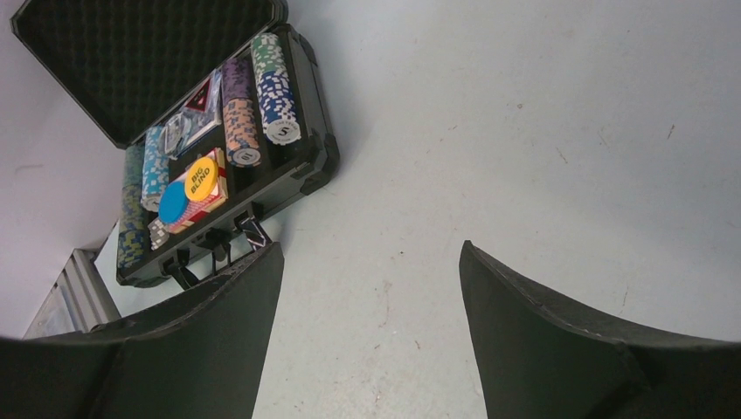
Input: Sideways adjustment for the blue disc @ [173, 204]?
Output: 22.6 cm left.
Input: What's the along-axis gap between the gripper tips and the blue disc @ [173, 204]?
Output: Roughly 19.2 cm.
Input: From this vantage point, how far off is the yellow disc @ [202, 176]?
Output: Roughly 40.9 cm.
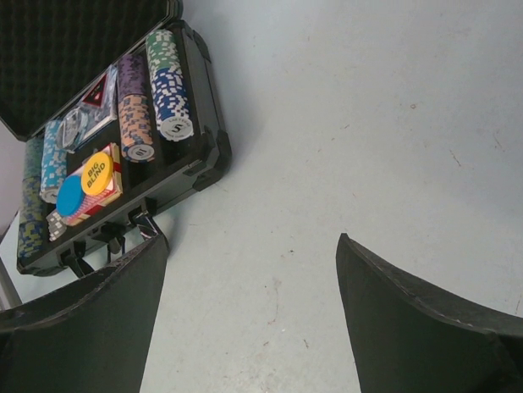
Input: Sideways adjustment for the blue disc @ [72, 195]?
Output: 21.0 cm left.
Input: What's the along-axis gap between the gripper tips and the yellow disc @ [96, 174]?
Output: Roughly 20.1 cm.
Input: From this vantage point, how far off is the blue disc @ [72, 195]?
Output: Roughly 42.6 cm.
